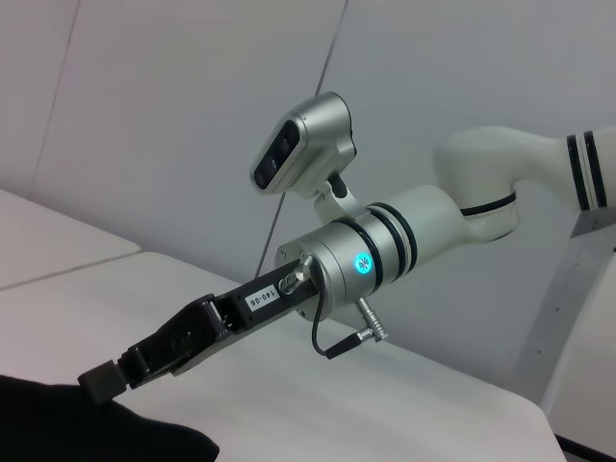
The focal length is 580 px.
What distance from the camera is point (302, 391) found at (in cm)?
56.5

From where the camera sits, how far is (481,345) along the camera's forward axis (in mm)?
803

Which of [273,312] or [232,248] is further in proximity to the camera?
[232,248]

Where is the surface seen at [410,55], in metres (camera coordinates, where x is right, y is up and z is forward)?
(0.141, 0.232, 0.763)

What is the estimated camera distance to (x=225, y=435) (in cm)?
44.7

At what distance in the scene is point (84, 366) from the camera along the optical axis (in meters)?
0.477

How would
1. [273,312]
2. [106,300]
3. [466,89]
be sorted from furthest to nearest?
[466,89], [106,300], [273,312]

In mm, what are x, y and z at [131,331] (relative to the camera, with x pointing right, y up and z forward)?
(-164, -94, 567)

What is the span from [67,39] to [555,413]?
196.3 cm

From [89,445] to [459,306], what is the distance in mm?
556

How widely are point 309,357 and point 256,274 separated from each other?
228 millimetres

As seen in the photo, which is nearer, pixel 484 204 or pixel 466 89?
pixel 484 204

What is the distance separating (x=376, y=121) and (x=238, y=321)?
0.481 metres

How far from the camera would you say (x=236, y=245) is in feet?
2.796

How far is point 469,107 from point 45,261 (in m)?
0.546

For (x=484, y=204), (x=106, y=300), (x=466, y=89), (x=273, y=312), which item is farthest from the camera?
(x=466, y=89)

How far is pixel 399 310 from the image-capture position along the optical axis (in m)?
0.818

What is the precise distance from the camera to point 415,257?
45.3 centimetres

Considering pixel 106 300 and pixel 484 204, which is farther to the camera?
pixel 106 300

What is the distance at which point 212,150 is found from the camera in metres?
0.836

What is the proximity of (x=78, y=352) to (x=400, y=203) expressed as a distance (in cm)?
29.5

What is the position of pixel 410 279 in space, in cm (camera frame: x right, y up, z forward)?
(15.0, -6.2, 80.8)

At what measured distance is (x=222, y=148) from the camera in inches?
32.77
